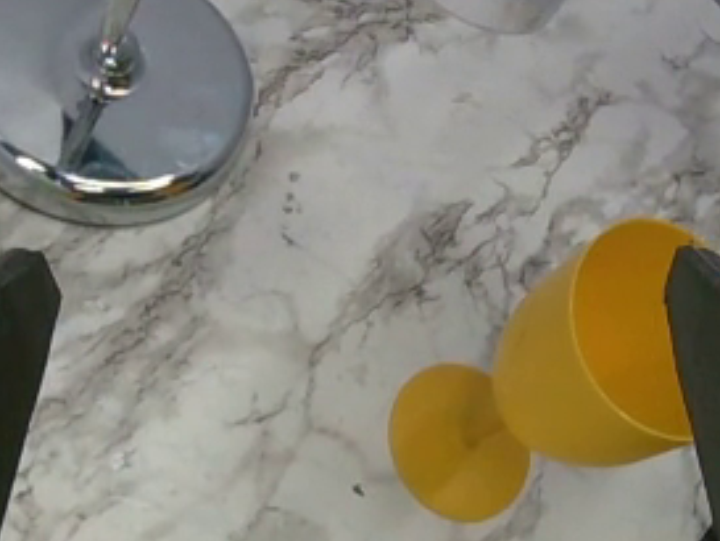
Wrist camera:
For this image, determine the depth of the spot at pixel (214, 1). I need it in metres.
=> 0.551
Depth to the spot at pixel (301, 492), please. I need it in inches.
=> 18.4
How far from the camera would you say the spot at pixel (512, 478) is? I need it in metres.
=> 0.508
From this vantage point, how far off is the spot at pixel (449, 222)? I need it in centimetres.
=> 55.3
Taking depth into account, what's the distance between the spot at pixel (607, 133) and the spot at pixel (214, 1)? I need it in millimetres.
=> 250
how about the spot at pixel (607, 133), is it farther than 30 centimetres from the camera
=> Yes
